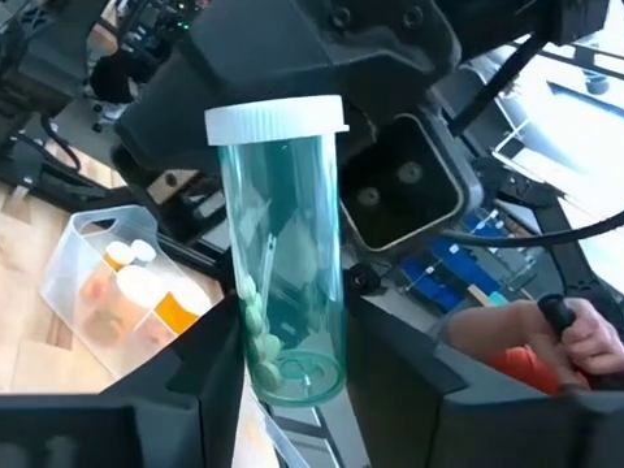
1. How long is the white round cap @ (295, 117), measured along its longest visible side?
2.7 centimetres
